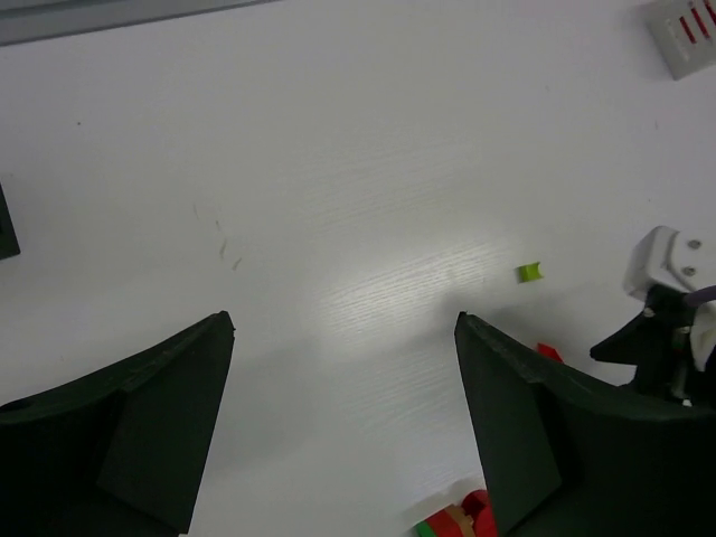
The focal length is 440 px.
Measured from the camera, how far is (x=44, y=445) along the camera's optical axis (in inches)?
2.44

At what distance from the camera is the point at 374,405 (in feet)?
1.236

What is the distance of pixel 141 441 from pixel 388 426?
312mm

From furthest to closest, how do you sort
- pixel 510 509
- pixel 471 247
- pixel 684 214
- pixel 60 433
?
pixel 684 214 → pixel 471 247 → pixel 510 509 → pixel 60 433

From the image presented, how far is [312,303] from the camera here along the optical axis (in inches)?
14.92

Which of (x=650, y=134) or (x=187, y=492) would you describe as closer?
(x=187, y=492)

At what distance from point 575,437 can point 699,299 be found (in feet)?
0.718

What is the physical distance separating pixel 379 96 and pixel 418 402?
28.6cm

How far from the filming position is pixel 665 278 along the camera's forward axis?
0.235m

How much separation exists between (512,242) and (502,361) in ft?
1.133

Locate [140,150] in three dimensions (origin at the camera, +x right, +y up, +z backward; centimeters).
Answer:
(-18.8, 10.0, -36.9)

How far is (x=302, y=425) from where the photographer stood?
363 mm

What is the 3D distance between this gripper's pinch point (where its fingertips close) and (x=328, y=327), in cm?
23.3

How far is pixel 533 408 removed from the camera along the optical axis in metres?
0.084

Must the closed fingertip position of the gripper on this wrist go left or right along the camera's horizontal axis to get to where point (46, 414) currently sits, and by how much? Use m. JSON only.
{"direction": "left", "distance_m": 0.042}

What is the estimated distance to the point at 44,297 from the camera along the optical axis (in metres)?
0.339

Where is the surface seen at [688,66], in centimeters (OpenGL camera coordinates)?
(36.2, 22.4, -48.1)

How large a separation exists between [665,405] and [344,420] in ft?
1.058

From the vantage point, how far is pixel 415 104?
16.71 inches

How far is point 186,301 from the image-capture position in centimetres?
35.9

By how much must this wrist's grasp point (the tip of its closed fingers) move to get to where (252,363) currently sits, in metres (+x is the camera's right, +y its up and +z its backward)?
(-0.084, -0.059, -0.213)

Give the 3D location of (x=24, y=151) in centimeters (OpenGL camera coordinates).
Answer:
(-27.3, 9.5, -35.1)

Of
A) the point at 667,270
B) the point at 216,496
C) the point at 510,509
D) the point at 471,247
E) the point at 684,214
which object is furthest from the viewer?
the point at 684,214

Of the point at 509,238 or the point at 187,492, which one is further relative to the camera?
the point at 509,238

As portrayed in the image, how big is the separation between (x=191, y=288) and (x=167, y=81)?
0.184 meters

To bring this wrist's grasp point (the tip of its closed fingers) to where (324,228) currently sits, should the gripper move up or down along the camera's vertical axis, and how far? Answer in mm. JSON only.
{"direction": "up", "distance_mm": 54}

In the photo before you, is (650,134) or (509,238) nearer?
(509,238)
